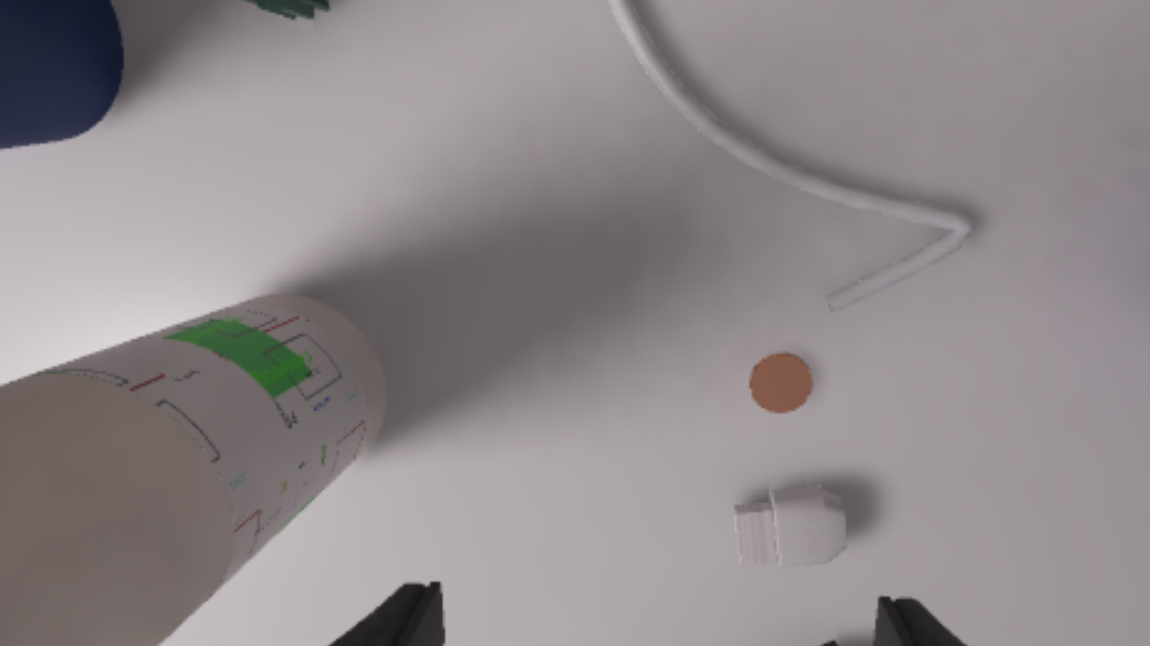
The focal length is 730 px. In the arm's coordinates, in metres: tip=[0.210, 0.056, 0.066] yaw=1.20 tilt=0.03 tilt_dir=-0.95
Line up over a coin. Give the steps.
Coin: at (780, 382)
Where the gripper would land: (669, 380)
Error right in the image ~ 0.033 m
Error up in the image ~ 0.002 m
Image right, in the arm's axes = (cos(yaw), sin(yaw)) = (cos(1.20), sin(1.20)) = (0.362, 0.932)
Image up, in the arm's axes = (-sin(yaw), cos(yaw)) = (-0.932, 0.362)
Move = error right * image right + error up * image up = 0.033 * (0.362, 0.932) + 0.002 * (-0.932, 0.362) = (0.010, 0.031) m
Goal = tip + move = (0.210, 0.056) + (0.010, 0.031) = (0.220, 0.087) m
Length of the move = sqrt(0.010**2 + 0.031**2) = 0.033 m
Lined up to begin with (within 0.02 m)? 0.033 >= 0.02, so no
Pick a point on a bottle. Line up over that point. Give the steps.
Bottle: at (92, 506)
Where the gripper would land: (669, 380)
Error right in the image ~ -0.094 m
Error up in the image ~ 0.007 m, after correcting for the viewing angle (in raw pixels, the point is below the landing spot)
Image right, in the arm's axes = (cos(yaw), sin(yaw)) = (cos(1.20), sin(1.20)) = (0.362, 0.932)
Image up, in the arm's axes = (-sin(yaw), cos(yaw)) = (-0.932, 0.362)
Move = error right * image right + error up * image up = -0.094 * (0.362, 0.932) + 0.007 * (-0.932, 0.362) = (-0.041, -0.085) m
Goal = tip + move = (0.210, 0.056) + (-0.041, -0.085) = (0.169, -0.029) m
Length of the move = sqrt((-0.041)**2 + (-0.085)**2) = 0.094 m
Lined up to begin with (within 0.02 m)? 0.094 >= 0.02, so no
